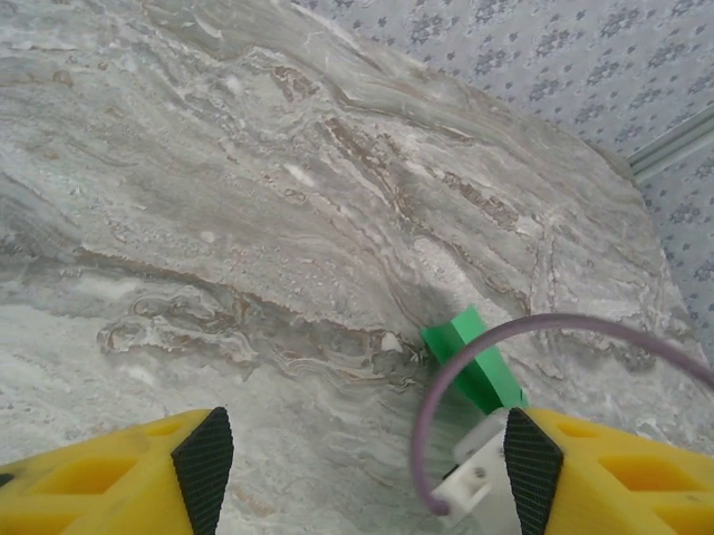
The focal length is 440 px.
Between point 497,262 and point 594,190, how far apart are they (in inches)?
12.81

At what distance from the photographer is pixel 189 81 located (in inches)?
15.74

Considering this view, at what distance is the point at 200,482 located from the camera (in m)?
0.078

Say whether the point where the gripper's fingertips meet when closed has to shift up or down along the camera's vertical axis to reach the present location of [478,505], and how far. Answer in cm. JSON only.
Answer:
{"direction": "down", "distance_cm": 10.4}

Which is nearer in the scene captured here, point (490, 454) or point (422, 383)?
point (490, 454)

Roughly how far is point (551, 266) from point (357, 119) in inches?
12.16

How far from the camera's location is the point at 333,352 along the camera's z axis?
0.361 metres

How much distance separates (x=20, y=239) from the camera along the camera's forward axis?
0.283 metres

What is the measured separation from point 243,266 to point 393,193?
19.4 cm

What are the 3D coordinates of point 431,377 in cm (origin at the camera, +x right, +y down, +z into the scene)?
(6.3, 10.0, 40.0)

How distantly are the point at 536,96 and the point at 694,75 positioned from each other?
24.9 centimetres

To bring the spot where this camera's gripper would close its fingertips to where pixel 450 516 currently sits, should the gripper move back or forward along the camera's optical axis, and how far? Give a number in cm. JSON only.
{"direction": "forward", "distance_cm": 17.0}

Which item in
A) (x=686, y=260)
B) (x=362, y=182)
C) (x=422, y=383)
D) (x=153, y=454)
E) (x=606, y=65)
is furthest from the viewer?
(x=686, y=260)

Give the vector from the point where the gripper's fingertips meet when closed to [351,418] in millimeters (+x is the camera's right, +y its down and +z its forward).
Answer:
(-10, 84, 253)

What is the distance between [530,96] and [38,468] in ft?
2.535

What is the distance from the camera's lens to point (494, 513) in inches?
9.85

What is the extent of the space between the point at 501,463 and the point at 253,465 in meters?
0.163

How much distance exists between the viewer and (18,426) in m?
0.245

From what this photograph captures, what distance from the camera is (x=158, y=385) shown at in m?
0.288

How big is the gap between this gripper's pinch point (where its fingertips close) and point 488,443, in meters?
0.192

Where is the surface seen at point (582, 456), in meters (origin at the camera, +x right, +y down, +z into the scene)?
(0.034, 0.029, 0.068)

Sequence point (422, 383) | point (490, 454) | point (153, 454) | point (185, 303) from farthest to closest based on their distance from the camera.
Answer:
point (422, 383) → point (185, 303) → point (490, 454) → point (153, 454)

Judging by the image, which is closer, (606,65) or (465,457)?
(465,457)

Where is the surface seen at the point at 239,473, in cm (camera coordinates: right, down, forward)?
(-8.2, 13.7, 29.1)

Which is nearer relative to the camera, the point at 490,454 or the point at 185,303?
the point at 490,454

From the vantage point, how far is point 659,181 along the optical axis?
83.7 centimetres

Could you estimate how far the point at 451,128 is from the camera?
1.903 feet
